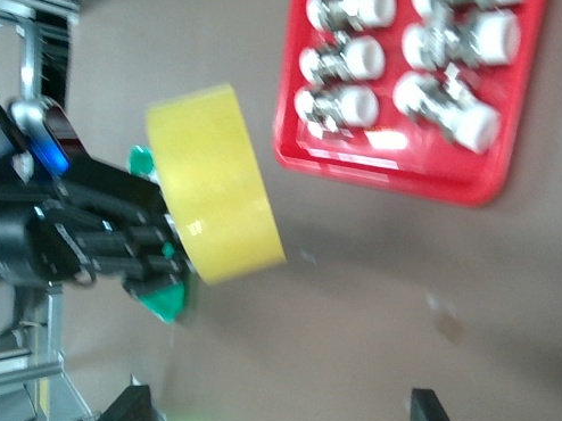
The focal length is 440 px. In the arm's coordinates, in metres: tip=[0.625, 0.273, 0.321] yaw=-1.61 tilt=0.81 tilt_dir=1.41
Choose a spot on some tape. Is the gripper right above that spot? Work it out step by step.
Tape: at (216, 183)
Going straight down, the gripper lands at: (560, 292)
Error right in the picture ~ -0.091 m
Error up in the picture ~ 0.087 m
Picture right, in the arm's axes = (cos(yaw), sin(yaw)) = (cos(-1.61), sin(-1.61)) = (-0.039, -0.999)
Picture up, in the arm's axes = (-sin(yaw), cos(yaw)) = (0.999, -0.039)
Move = error right * picture right + error up * picture up = -0.091 * (-0.039, -0.999) + 0.087 * (0.999, -0.039) = (0.090, 0.088) m
Target = tip + move = (0.625, 0.273) + (0.090, 0.088) = (0.715, 0.361) m
Length of the move = sqrt(0.090**2 + 0.088**2) = 0.126 m
Lined up (within 0.02 m)? 0.126 >= 0.02, so no
